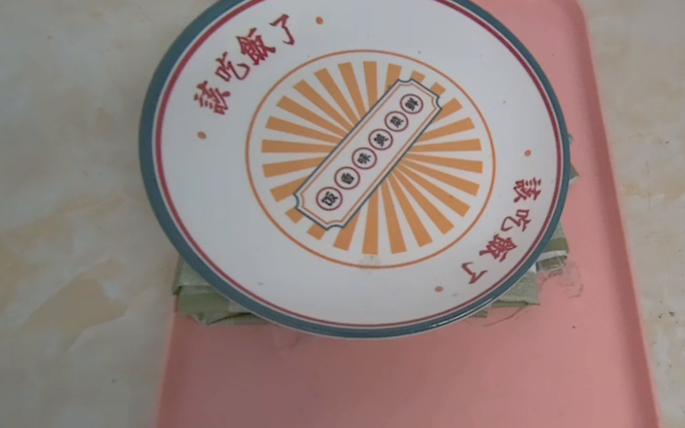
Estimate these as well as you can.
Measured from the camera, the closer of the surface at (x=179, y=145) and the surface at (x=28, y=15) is the surface at (x=179, y=145).
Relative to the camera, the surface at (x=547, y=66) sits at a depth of 30.9cm.
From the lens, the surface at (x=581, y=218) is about 25.8cm away.
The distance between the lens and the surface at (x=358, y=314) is 22.7cm.
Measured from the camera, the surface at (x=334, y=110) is 28.5cm away.
